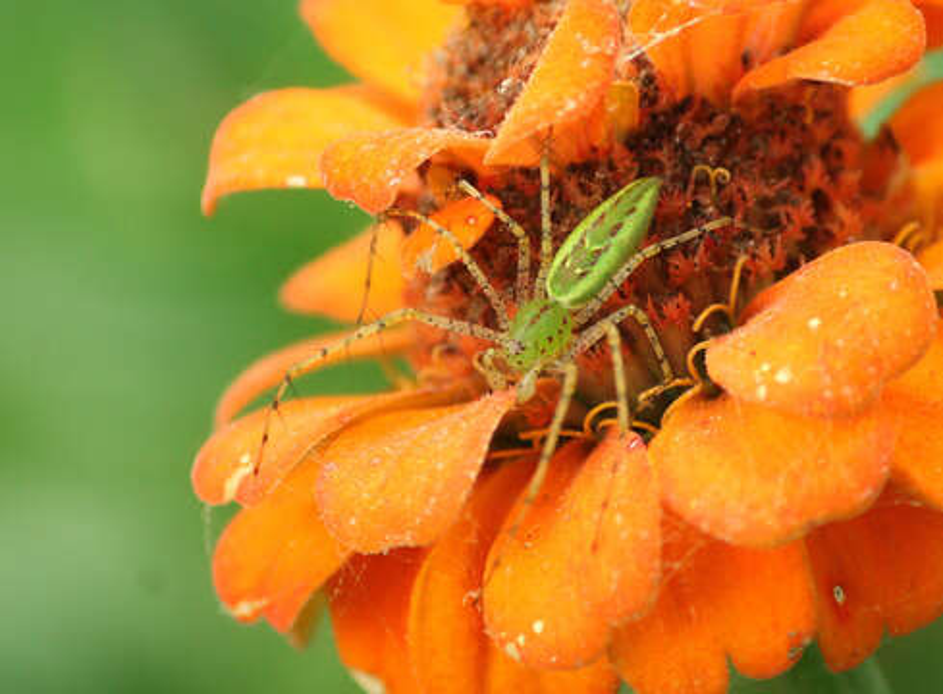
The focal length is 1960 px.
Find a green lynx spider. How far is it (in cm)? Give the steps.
Location: (550, 301)
Edges: (257, 463), (731, 220)
Span in the image = sqrt((731 - 257)^2 + (463 - 220)^2) = 533 px
Physical span: about 3.9 cm
Distance = focal length * physical span / span in the image = 1960 * 3.9 / 533 = 14.3 cm
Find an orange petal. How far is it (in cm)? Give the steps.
Location: (284, 442)
Edges: (193, 480), (448, 392)
Span in the image = sqrt((448 - 193)^2 + (480 - 392)^2) = 270 px
Physical span: about 2.0 cm
Distance = focal length * physical span / span in the image = 1960 * 2.0 / 270 = 14.5 cm
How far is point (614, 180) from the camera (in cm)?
14.4
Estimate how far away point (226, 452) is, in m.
0.146
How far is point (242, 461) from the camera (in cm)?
14.3
